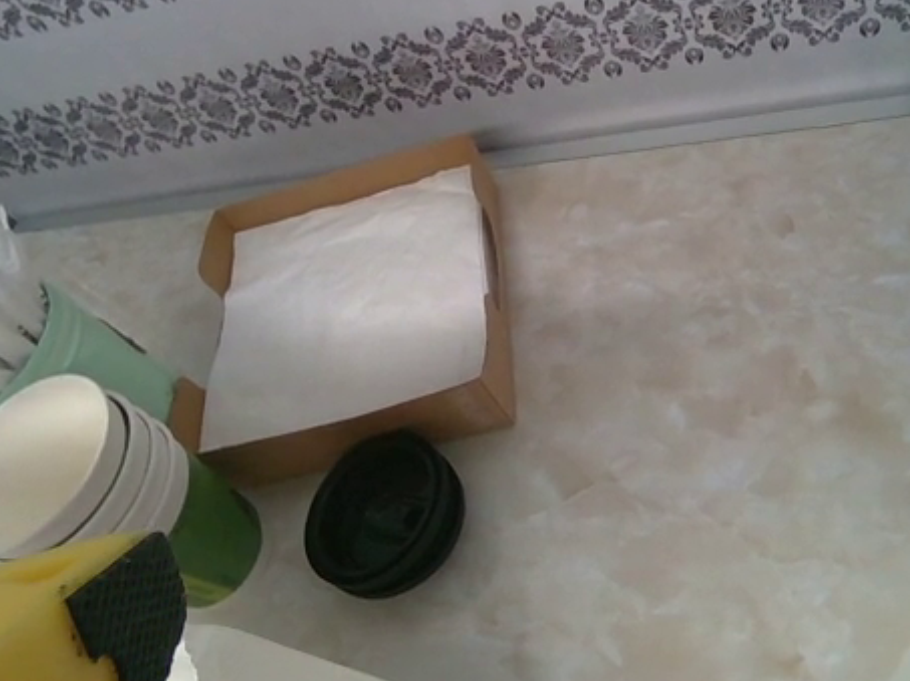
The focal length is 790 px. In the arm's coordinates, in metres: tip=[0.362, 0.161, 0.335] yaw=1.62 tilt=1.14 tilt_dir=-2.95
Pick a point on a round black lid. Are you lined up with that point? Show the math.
Round black lid: pixel (384, 513)
Going straight down, the gripper lands: below the picture
Error right in the picture ≈ -0.196 m
Error up in the picture ≈ 0.142 m
Picture right, in the arm's axes = (cos(yaw), sin(yaw)) = (cos(1.62), sin(1.62)) = (-0.049, 0.999)
Picture up, in the arm's axes = (-sin(yaw), cos(yaw)) = (-0.999, -0.049)
Move = error right × picture right + error up × picture up = -0.196 × (-0.049, 0.999) + 0.142 × (-0.999, -0.049) = (-0.132, -0.203) m
Goal = tip + move = (0.362, 0.161) + (-0.132, -0.203) = (0.230, -0.042) m
Length of the move = √((-0.132)² + (-0.203)²) = 0.242 m
Lined up (within 0.02 m)? 0.242 ≥ 0.02, so no
